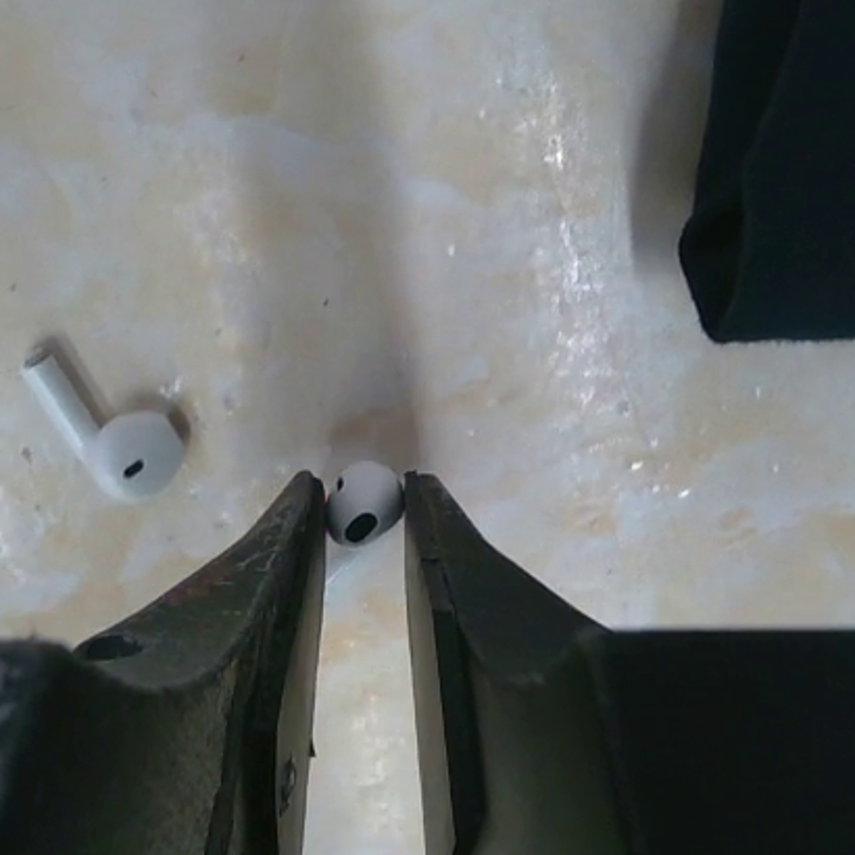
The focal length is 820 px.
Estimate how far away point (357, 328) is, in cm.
14.5
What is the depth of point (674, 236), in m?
0.140
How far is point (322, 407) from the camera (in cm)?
15.0
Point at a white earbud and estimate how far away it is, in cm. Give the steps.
Location: (363, 505)
Edge pixels: (365, 461), (365, 541)
Size in pixels = 541 - 461 = 80 px
Actual size ≈ 1.4 cm
Depth = focal length × actual size / size in pixels = 820 × 1.4 / 80 = 14.3 cm
